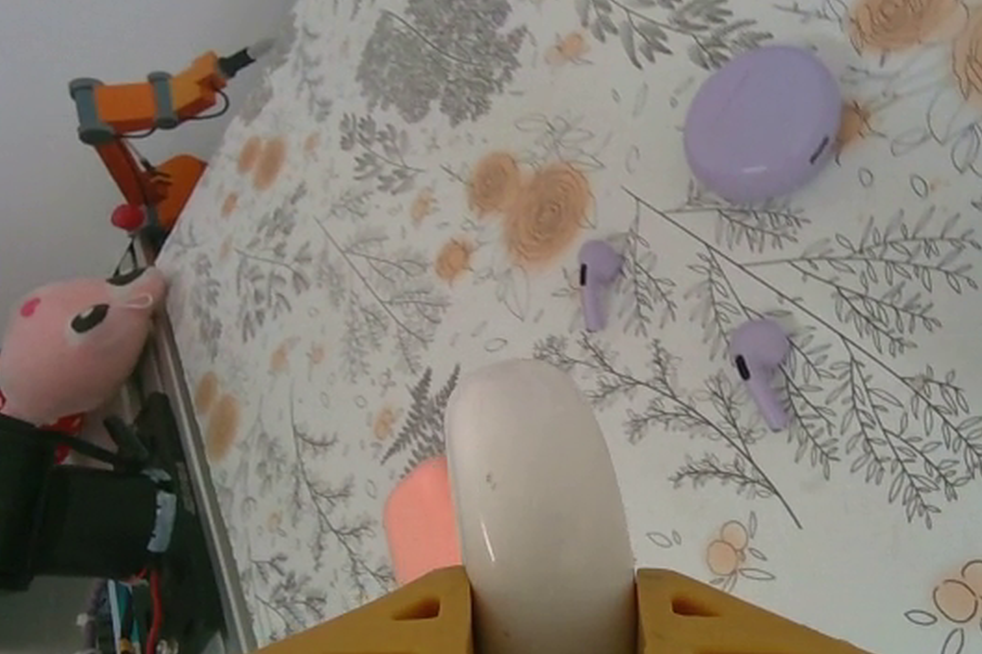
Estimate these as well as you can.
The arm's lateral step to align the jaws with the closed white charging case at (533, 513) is 3 millimeters left.
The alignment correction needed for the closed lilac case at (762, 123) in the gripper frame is 62 millimeters right and 35 millimeters up.
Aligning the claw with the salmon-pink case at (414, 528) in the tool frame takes 52 millimeters left and 110 millimeters down.
